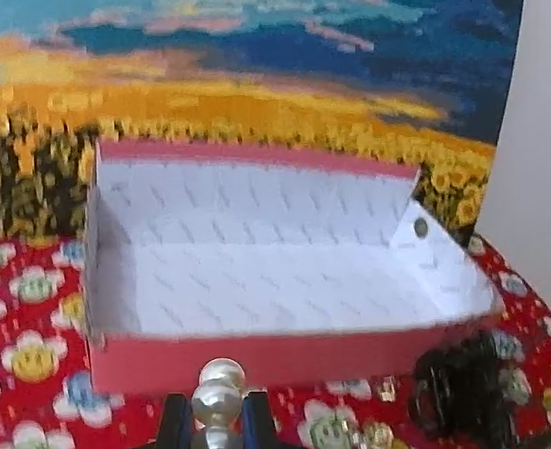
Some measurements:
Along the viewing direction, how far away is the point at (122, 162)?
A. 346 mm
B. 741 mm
A. 346 mm
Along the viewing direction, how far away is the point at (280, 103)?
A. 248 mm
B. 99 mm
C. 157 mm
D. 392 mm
D. 392 mm
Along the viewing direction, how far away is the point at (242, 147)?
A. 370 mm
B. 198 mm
A. 370 mm
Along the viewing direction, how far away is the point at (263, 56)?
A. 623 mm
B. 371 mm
B. 371 mm
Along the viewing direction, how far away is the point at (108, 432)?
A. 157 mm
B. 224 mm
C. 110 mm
B. 224 mm
